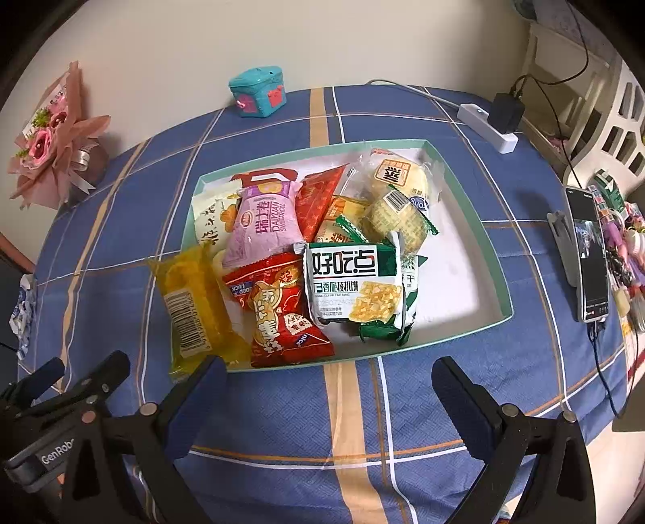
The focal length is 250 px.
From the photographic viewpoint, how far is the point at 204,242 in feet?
0.74

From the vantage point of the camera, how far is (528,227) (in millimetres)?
226

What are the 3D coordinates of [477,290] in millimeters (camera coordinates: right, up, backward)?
(141, -6, -201)

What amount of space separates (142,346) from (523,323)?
0.39 m

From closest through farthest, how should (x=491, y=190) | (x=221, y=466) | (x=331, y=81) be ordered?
1. (x=221, y=466)
2. (x=491, y=190)
3. (x=331, y=81)

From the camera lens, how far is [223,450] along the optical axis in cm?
16.4

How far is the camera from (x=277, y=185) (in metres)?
0.21

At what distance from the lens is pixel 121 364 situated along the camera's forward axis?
0.11m

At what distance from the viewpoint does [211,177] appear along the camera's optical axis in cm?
26.3

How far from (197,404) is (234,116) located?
49.2 cm

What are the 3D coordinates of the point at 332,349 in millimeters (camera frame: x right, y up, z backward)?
(4, -46, -172)

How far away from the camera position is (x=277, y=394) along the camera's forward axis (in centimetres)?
18.3

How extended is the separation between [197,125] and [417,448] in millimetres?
613

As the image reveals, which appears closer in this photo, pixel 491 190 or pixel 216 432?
pixel 216 432

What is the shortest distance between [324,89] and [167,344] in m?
0.52

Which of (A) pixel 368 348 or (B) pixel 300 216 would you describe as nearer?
(A) pixel 368 348

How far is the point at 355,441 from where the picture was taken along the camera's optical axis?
163 mm

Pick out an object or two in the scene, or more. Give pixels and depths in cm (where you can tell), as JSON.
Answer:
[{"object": "green box", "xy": [494, 260], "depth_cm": 18.6}, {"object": "purple pack", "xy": [262, 226], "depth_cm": 17.8}, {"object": "yellow pack", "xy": [194, 310], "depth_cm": 16.0}, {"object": "phone", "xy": [589, 258]}, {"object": "red pack", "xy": [282, 319], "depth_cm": 16.8}]
